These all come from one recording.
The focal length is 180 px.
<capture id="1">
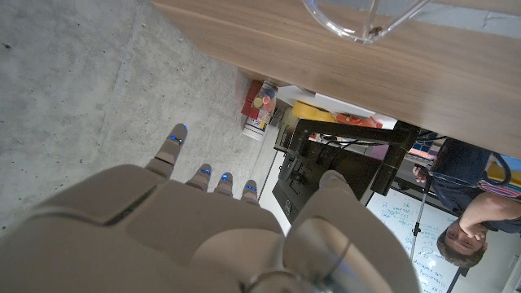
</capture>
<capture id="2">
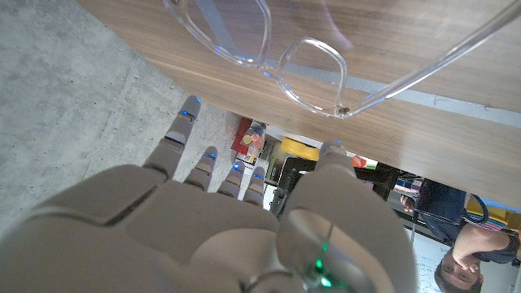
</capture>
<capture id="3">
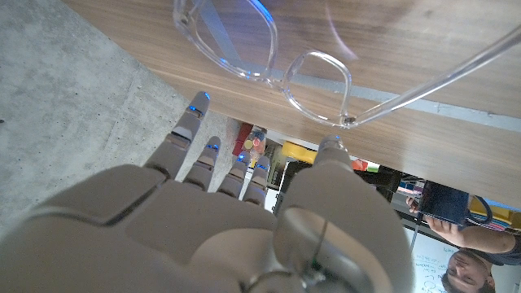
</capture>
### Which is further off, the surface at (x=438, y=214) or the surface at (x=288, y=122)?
The surface at (x=438, y=214).

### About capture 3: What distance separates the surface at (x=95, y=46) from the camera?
25.4 centimeters.

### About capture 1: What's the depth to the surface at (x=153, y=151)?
43.6 centimeters.

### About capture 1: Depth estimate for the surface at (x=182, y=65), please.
41.4 centimeters.

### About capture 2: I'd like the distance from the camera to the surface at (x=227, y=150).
76.7 centimeters.

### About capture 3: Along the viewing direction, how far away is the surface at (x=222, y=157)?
72.4 centimeters.

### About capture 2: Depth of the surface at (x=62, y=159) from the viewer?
26.6 centimeters.

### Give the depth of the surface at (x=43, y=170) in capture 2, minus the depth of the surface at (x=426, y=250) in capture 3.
-133.5 centimeters.

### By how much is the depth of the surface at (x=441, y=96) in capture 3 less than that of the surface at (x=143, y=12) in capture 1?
15.9 centimeters.

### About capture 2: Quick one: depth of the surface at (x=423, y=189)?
45.6 centimeters.

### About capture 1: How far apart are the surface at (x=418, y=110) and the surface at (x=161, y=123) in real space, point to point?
50.5 centimeters.

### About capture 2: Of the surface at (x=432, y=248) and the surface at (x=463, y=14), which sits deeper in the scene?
The surface at (x=432, y=248).

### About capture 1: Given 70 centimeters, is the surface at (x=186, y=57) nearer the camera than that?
Yes.

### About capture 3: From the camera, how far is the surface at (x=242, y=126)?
74.8 centimeters.

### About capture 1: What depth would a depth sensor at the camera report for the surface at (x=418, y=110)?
29.7 centimeters.

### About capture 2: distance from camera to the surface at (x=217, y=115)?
60.3 centimeters.

